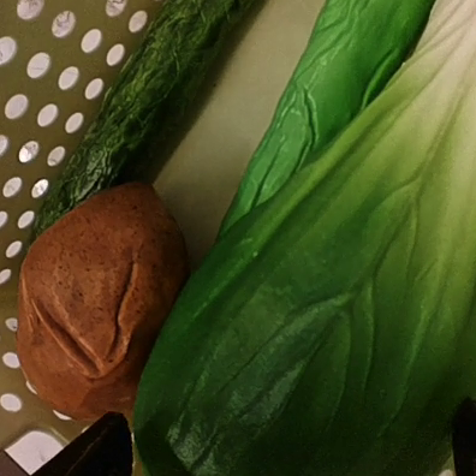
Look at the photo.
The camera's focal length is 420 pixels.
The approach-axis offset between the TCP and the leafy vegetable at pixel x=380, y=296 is 0.3 in.
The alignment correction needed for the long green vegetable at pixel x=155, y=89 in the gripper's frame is 1.7 in left and 2.9 in up.
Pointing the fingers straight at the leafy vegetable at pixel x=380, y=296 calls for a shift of 0.7 in right and 1.5 in up.
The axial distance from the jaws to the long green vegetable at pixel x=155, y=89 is 2.9 in.
